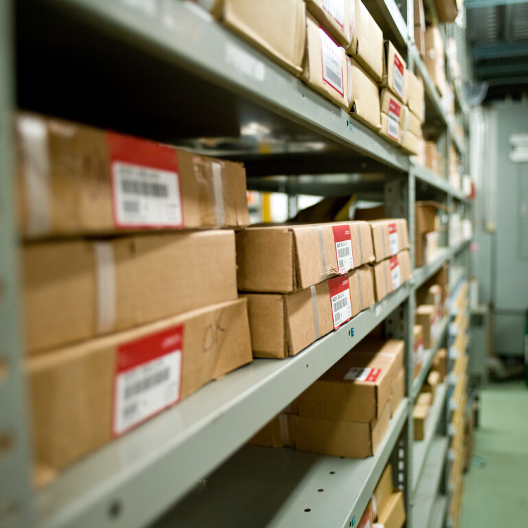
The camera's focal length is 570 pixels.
distance camera to the stack of cardboard boxes at pixel [123, 282] (cm): 53
the small white tag at pixel [146, 390] distance from lens (cm): 55
approx. length of the small white tag at pixel [146, 390] (cm): 9
